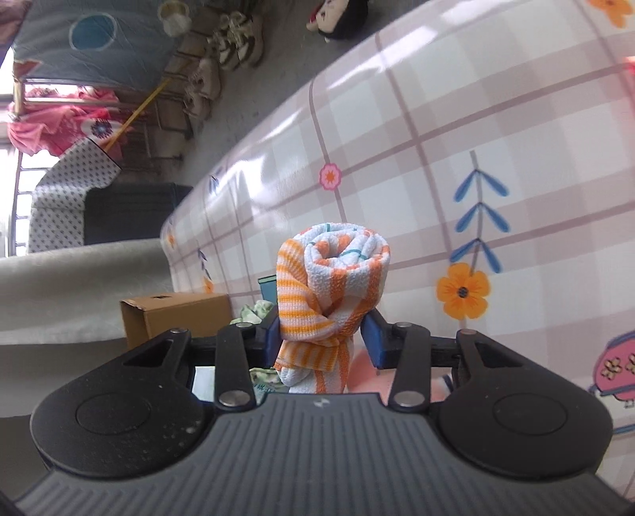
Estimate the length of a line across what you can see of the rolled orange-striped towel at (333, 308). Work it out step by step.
Physical size: about 3.7 cm
Opposite edges: (278, 307), (371, 309)
Size in the image = sqrt((371 - 278)^2 + (309 - 307)^2) = 93 px
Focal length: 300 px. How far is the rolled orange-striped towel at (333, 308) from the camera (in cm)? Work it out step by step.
Depth = focal length * physical size / size in the image = 300 * 3.7 / 93 = 11.9 cm
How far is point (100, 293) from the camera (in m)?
0.80
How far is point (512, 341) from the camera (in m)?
0.15
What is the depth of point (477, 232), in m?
0.16
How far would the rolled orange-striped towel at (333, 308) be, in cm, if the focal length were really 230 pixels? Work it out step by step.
Depth = focal length * physical size / size in the image = 230 * 3.7 / 93 = 9.2 cm
